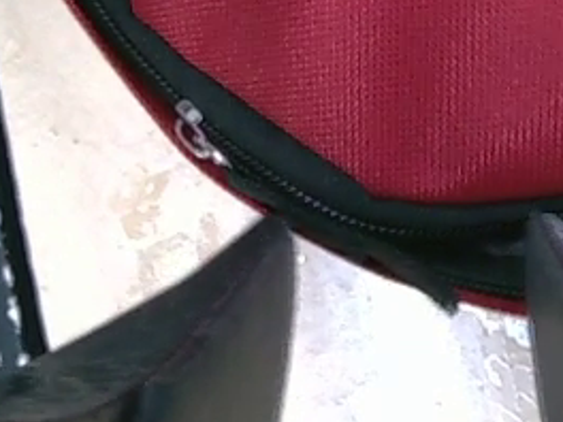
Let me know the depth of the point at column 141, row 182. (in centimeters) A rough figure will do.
29
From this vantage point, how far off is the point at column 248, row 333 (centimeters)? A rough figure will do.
11
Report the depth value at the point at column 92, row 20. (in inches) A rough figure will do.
6
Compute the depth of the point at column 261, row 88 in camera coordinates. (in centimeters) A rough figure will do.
14
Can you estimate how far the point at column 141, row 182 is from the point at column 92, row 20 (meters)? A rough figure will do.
0.14
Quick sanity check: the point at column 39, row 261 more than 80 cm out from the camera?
No.
